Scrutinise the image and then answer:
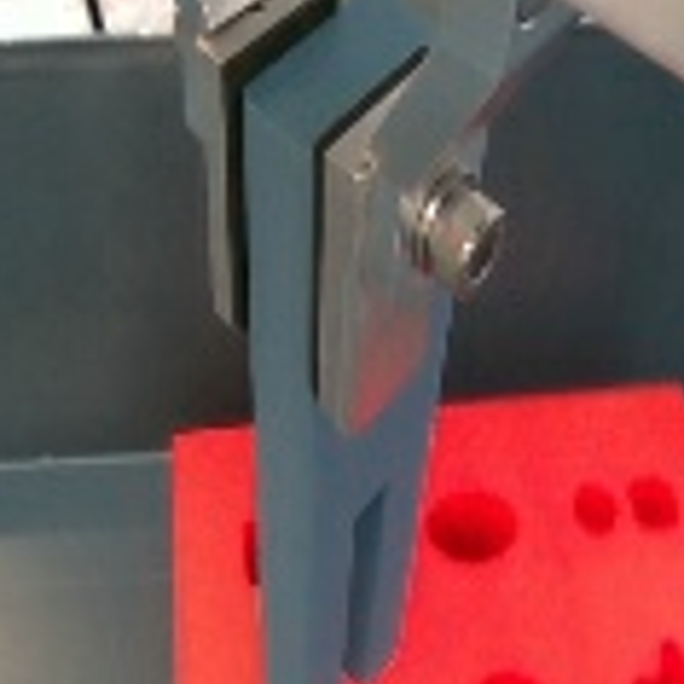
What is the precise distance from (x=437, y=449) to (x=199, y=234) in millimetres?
124

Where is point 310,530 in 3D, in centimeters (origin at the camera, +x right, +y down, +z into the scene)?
(-0.6, 2.6, 16.7)

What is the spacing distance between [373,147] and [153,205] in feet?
0.929

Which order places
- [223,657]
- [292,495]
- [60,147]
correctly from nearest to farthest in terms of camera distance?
[292,495] → [223,657] → [60,147]

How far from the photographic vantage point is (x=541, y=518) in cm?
37.5

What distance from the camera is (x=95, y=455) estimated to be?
436 millimetres

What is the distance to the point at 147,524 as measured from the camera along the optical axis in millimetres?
418

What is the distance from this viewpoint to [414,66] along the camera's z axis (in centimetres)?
13.2

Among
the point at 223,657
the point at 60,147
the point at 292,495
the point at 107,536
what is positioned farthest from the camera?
the point at 107,536

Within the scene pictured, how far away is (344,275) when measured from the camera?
128mm

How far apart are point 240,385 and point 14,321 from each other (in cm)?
10.6

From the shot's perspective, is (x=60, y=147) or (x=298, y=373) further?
(x=60, y=147)

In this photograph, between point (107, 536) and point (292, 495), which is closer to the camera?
point (292, 495)

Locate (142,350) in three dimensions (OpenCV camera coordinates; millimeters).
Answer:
(-93, 3, 418)

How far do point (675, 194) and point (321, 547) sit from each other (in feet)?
0.997

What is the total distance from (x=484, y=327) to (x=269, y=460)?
0.943 feet

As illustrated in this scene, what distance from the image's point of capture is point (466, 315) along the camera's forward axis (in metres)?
0.436

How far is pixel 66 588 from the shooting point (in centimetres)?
39.7

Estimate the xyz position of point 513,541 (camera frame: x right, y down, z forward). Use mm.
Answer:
(70, 62, 374)

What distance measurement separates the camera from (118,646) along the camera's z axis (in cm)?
38.4

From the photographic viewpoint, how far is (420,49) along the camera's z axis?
0.133 m

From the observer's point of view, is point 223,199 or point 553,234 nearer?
point 223,199

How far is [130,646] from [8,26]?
0.241m
